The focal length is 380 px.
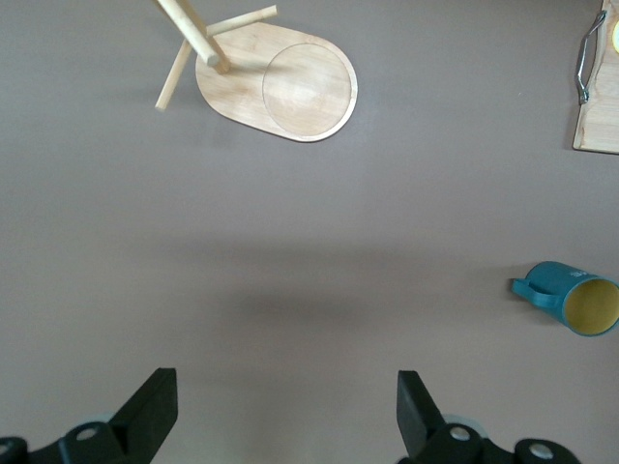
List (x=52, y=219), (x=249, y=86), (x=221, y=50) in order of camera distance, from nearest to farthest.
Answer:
(x=221, y=50) < (x=249, y=86) < (x=52, y=219)

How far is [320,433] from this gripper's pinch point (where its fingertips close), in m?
0.512

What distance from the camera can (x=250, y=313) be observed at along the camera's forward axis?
0.566 metres

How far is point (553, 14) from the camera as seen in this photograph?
0.495m

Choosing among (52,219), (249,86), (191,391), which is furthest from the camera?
(191,391)

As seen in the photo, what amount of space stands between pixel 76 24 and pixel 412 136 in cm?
47.2

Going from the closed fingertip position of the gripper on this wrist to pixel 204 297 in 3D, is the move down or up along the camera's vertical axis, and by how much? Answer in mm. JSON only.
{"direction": "down", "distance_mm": 29}

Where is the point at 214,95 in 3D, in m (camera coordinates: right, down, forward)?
(-0.132, -0.189, 0.500)

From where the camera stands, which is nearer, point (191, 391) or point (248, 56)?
point (248, 56)

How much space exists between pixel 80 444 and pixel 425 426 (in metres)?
0.097

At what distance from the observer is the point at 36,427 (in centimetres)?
59.5

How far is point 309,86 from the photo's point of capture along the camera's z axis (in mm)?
497

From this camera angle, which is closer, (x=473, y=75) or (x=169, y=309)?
(x=473, y=75)

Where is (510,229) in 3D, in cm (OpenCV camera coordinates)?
(29.1, -1.0, 54.9)

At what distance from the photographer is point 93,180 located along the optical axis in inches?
20.69

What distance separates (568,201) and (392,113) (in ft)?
0.951

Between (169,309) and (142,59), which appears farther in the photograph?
(169,309)

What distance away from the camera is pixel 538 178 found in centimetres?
53.5

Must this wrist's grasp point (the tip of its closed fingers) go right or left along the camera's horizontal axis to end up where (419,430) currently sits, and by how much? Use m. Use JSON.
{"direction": "right", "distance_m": 0.044}

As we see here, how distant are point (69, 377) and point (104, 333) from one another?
9.7 cm

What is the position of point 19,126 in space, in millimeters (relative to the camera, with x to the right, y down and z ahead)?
(-402, -151, 510)

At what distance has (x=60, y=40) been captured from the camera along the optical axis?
492mm

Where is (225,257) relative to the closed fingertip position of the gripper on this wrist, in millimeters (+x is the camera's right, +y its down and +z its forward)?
(-117, -31, 385)

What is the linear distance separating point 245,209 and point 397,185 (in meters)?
0.220

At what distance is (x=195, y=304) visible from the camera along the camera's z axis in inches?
22.12

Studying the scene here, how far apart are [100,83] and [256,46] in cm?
21.9

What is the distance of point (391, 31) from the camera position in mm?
496
